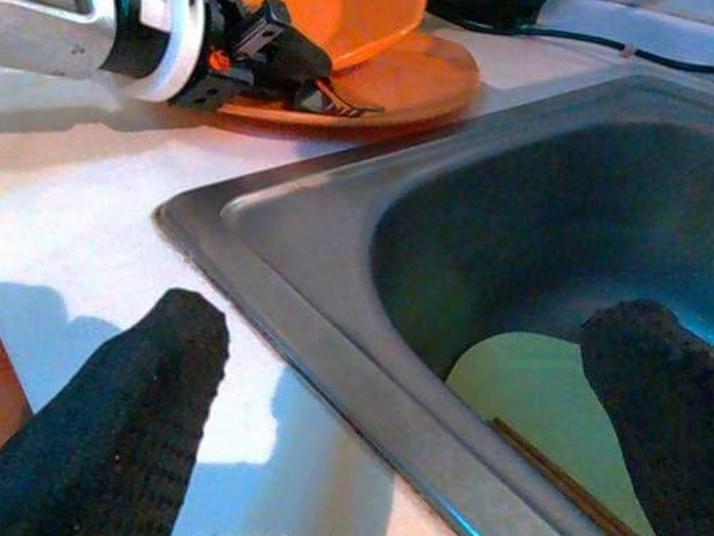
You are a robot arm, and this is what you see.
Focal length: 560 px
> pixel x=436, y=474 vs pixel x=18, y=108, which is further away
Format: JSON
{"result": "pixel x=18, y=108"}
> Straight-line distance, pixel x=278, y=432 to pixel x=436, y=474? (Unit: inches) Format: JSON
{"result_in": 1.7}
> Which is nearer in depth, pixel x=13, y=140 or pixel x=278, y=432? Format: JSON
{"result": "pixel x=278, y=432"}
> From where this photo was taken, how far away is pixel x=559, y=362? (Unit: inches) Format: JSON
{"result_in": 15.7}
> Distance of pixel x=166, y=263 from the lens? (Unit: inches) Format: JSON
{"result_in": 8.1}
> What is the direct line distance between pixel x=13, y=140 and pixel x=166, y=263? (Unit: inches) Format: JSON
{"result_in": 5.5}
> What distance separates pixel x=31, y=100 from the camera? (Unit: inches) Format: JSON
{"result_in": 12.7}
